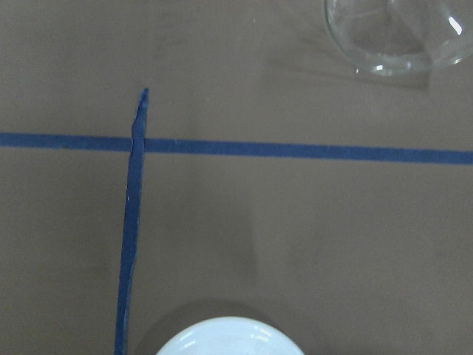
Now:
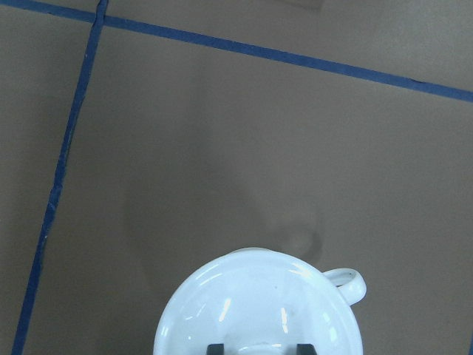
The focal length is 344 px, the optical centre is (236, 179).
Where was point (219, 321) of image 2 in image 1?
out of view
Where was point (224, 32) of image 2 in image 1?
[313, 135]
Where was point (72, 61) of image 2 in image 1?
[109, 211]
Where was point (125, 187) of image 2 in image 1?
out of view
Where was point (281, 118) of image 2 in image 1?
[415, 241]
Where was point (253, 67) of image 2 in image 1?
[362, 177]
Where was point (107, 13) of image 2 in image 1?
[148, 135]
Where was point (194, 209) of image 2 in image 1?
out of view
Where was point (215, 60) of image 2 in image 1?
[309, 175]
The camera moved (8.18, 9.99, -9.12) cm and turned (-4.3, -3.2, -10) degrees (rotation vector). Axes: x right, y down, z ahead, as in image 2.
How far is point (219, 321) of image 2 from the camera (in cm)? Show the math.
Same point in image 1: out of view, so can't triangulate
Depth ≈ 18.2 cm
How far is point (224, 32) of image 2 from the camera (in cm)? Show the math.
Same point in image 1: (313, 135)
Lens distortion: small
With the camera's turn undone = (313, 135) rotated by (4.3, 3.2, 10) degrees = (343, 124)
Shift in x = 343 - 224 = 119 px
Pixels from centre = 343 - 236 = 107 px
Depth = (focal length * move right - pixels from centre * move ahead) / shift = (344 * 8.18 - 107 * (-9.12)) / 119 = (2813.92 - (-975.84)) / 119 = 3789.76 / 119 = 31.8 cm
